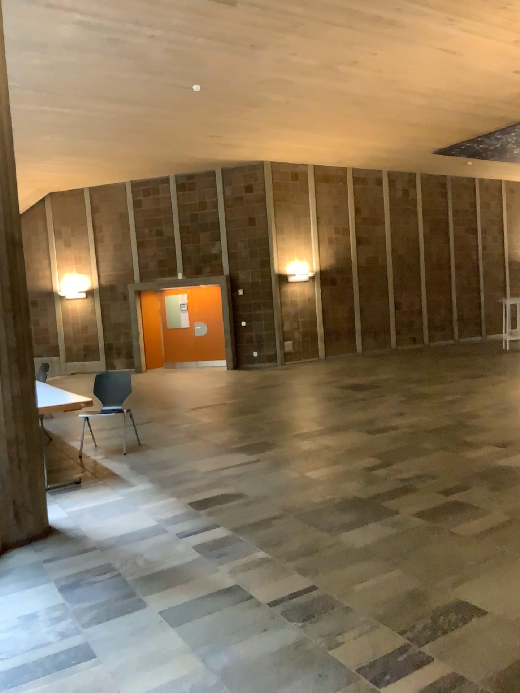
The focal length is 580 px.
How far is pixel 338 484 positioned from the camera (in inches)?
177

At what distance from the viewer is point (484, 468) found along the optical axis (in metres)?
4.68

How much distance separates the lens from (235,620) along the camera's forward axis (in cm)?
268

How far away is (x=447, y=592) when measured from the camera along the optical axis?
2.80 meters

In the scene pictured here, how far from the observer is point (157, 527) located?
3.85 metres

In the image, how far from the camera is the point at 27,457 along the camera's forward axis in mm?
3758

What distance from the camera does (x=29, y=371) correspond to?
3.85 m

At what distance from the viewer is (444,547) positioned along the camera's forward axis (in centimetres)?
330

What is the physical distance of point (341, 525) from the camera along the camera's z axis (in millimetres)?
3699

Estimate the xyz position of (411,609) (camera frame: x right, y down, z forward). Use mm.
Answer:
(692, 1217, 2670)

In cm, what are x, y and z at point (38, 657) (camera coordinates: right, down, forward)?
(-96, 135, 250)

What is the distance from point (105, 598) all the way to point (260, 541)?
0.98 meters

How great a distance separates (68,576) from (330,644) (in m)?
1.57

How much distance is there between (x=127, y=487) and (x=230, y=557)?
1694 millimetres

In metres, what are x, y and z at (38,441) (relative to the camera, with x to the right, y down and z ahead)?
(-1.47, 0.64, 3.84)
